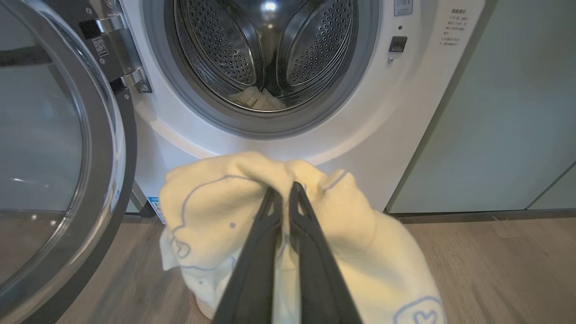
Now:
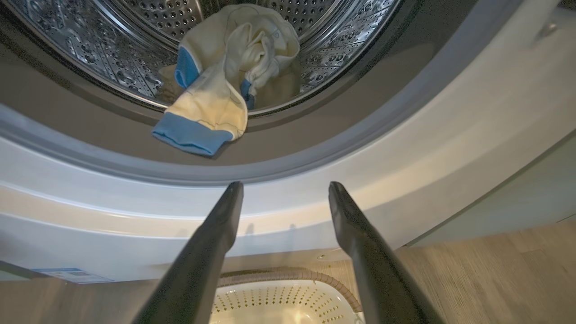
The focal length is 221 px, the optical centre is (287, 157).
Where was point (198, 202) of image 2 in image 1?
[267, 149]
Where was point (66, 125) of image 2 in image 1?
[221, 108]
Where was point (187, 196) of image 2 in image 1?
[263, 144]
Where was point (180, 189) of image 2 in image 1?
[261, 139]
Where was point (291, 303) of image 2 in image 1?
hidden
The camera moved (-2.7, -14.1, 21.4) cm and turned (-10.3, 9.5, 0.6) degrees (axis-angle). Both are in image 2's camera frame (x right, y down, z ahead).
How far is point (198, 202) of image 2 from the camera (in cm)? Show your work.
Same point in image 1: (267, 149)
Lens distortion: small
Without the rotation = (267, 149) rotated by (10.3, -9.5, -0.6) degrees = (228, 108)
Shift in y = 108 - 202 = -94 px
Pixels from centre = 108 - 157 = -49 px
Depth = (focal length × move down - pixels from centre × move ahead) / shift = (221 × (-14.1) - (-49) × 21.4) / (-94) = (-3116.1 - (-1048.6)) / (-94) = -2067.5 / (-94) = 22.0 cm
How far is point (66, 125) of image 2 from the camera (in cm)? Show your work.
Same point in image 1: (221, 108)
Lens distortion: too large to triangulate
Depth by eye ≈ 15.7 cm
